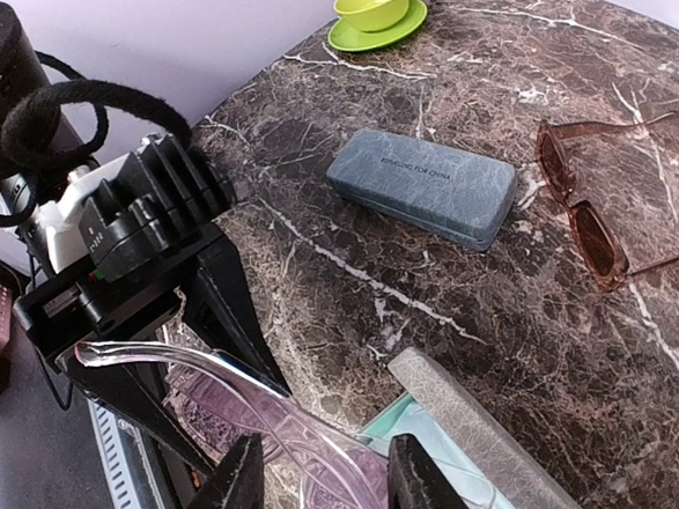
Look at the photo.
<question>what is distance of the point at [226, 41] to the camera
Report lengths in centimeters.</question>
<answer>Maybe 57.4 cm.</answer>
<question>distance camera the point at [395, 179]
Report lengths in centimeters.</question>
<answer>About 31.9 cm.</answer>
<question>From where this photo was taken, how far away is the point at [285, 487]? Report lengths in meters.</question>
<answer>0.261 m.</answer>
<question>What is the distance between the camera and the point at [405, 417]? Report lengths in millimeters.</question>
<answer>Maybe 237 mm.</answer>
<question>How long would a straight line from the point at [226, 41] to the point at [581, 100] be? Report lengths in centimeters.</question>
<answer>I'd say 53.5 cm.</answer>
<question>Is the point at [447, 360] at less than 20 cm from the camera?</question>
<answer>no</answer>
